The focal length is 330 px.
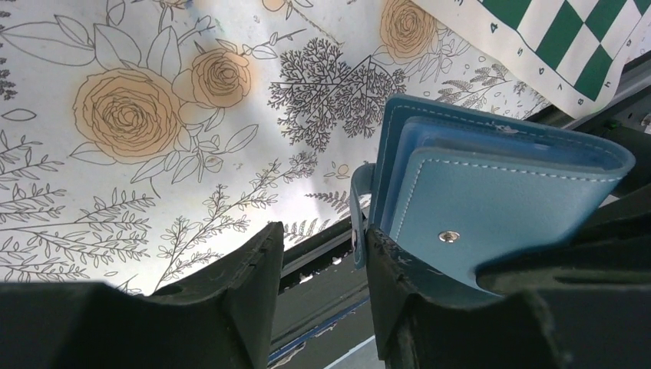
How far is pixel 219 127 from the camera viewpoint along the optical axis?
0.518 ft

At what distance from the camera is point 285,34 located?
0.15 m

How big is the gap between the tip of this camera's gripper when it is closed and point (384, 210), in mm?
29

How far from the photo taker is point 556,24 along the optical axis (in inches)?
9.15

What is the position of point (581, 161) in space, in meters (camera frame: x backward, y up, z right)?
(-0.110, 0.009, 0.086)

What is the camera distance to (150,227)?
16.5cm

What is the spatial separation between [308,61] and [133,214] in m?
0.11

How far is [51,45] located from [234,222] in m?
0.11

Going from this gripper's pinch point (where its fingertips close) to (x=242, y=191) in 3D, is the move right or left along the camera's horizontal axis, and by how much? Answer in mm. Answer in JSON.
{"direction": "left", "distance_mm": 44}

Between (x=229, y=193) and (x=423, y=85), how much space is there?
0.437 feet

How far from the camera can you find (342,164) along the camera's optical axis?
0.20m

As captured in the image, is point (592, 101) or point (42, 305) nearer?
point (42, 305)

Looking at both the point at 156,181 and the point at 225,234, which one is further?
the point at 225,234

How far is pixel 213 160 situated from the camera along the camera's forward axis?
164 millimetres

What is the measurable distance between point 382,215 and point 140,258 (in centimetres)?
12.7

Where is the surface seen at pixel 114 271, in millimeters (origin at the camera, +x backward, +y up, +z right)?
(-167, -43, -109)

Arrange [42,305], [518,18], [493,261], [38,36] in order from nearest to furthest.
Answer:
[42,305]
[38,36]
[493,261]
[518,18]

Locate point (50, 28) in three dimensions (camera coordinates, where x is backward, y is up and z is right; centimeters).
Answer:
(-11.4, 5.6, -9.7)

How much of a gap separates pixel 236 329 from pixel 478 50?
8.66 inches

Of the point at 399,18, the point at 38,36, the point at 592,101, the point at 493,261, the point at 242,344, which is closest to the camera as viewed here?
the point at 242,344

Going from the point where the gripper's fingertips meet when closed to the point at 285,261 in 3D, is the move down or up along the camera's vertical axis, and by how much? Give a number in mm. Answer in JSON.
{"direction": "down", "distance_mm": 31}

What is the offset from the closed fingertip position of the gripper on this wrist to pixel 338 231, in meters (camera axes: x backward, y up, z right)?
(-0.085, -0.012, 0.011)

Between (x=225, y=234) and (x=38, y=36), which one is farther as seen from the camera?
(x=225, y=234)

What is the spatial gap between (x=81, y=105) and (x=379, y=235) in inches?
4.99

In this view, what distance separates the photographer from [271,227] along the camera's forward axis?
13.5cm

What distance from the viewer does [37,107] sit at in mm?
122

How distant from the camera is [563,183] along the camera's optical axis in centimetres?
10.5
